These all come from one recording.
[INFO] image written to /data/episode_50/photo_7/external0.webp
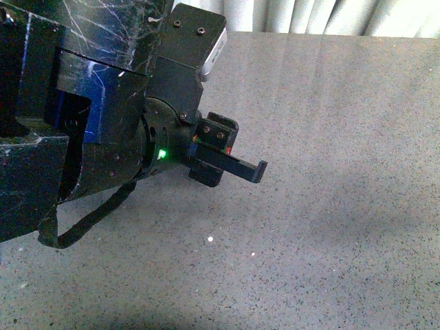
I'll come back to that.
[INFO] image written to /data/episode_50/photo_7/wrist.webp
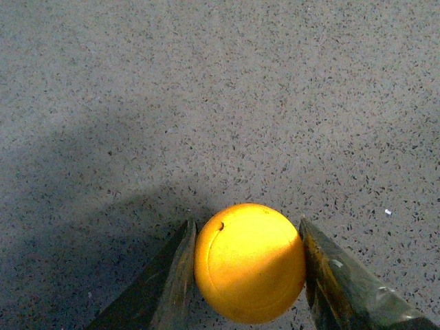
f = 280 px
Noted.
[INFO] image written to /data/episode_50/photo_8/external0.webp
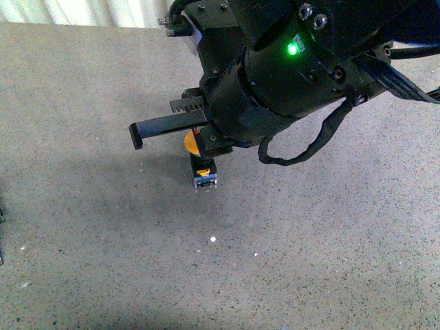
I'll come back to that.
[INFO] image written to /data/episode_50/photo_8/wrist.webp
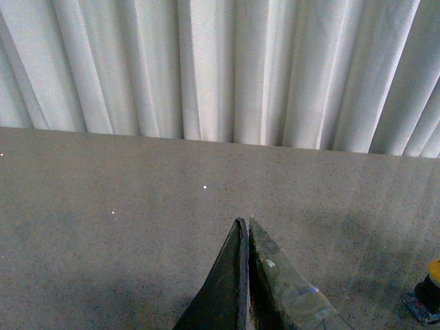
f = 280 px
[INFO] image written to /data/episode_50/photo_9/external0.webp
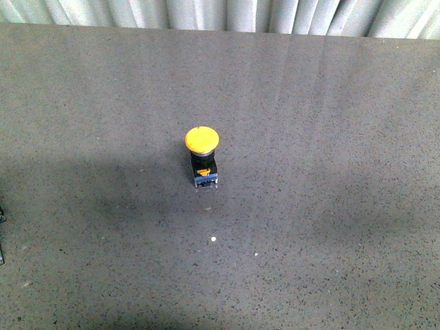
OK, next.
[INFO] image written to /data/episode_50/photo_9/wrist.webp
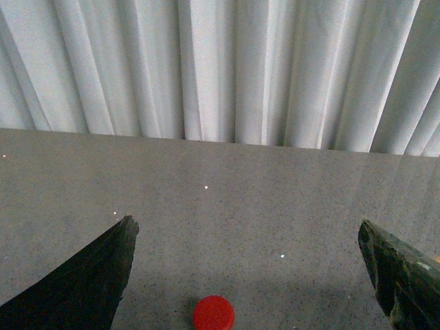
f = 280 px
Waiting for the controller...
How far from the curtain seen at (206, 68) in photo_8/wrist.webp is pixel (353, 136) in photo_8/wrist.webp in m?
I'd say 0.376 m.
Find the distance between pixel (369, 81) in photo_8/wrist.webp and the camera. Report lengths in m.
Roughly 0.569 m from the viewpoint.
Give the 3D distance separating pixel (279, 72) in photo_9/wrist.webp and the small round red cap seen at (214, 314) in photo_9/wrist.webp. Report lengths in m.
My estimate is 0.523 m.
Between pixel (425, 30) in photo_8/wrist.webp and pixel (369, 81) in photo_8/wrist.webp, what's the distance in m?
Roughly 0.123 m.
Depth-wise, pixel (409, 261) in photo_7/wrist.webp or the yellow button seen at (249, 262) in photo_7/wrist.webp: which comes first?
The yellow button seen at (249, 262) in photo_7/wrist.webp, by the look of it.
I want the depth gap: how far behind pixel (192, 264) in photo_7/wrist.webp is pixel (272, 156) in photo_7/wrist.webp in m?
Pixel (272, 156) in photo_7/wrist.webp is 0.095 m farther back.
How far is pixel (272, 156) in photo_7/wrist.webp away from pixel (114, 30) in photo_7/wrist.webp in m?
Just about 0.177 m.
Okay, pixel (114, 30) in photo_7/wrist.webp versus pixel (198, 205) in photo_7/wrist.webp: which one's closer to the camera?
That would be pixel (198, 205) in photo_7/wrist.webp.
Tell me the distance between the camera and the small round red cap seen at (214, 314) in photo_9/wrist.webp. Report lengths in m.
It's about 0.251 m away.
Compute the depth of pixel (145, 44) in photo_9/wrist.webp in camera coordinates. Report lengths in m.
Looks like 0.591 m.
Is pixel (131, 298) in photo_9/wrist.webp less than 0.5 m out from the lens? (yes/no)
Yes.
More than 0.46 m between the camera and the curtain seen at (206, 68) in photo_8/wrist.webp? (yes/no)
Yes.
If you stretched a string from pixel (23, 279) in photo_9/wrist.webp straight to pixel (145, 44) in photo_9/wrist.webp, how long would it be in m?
Looks like 0.486 m.
